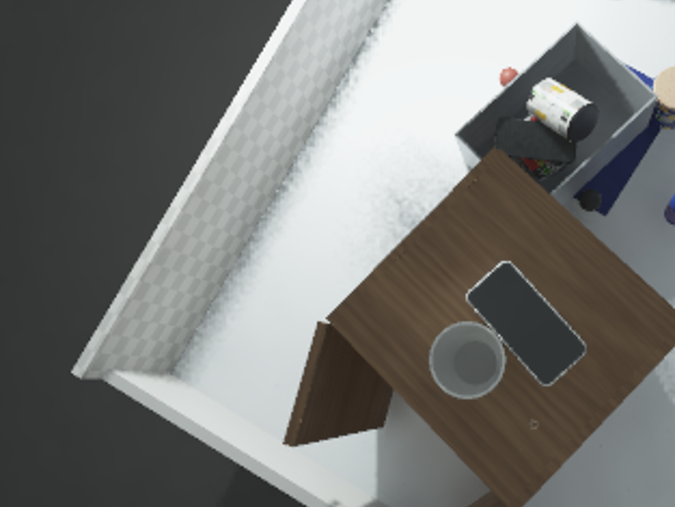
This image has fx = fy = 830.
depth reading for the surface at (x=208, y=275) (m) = 1.64
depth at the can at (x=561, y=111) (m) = 1.37
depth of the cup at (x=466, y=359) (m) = 0.99
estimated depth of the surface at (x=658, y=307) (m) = 0.94
